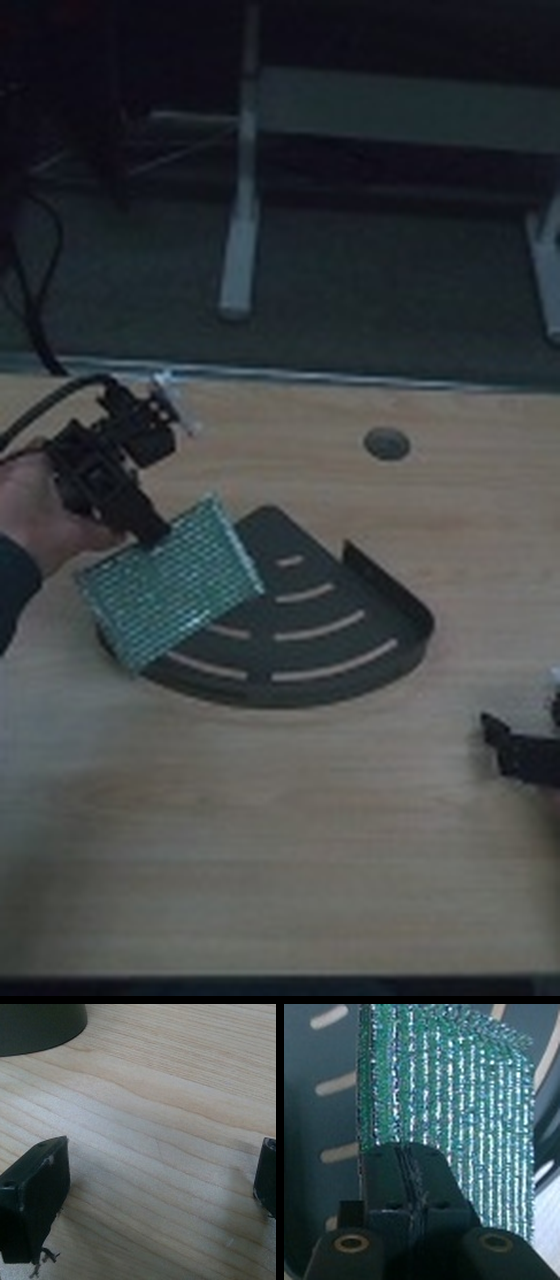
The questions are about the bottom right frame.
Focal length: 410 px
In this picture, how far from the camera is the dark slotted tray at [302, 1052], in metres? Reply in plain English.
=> From where the picture was taken, the dark slotted tray at [302, 1052] is about 0.241 metres away.
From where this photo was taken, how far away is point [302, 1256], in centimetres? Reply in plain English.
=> In camera coordinates, point [302, 1256] has a depth of 22.4 centimetres.
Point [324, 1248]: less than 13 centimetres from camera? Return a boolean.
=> True
